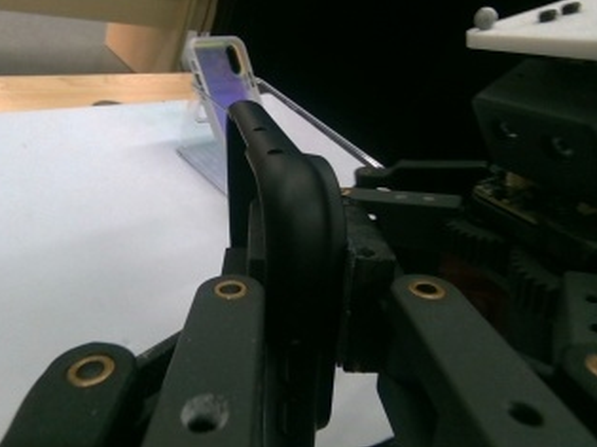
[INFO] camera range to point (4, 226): 25.5 centimeters.
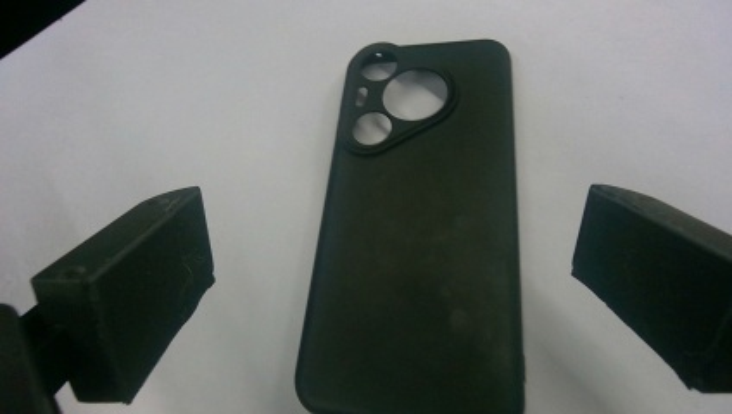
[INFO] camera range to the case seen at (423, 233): 14.4 centimeters.
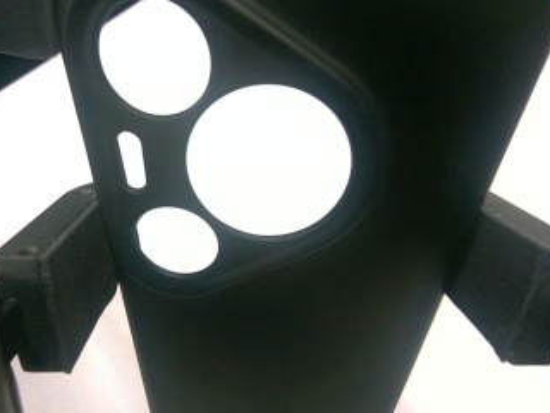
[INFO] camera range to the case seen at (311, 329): 8.9 centimeters.
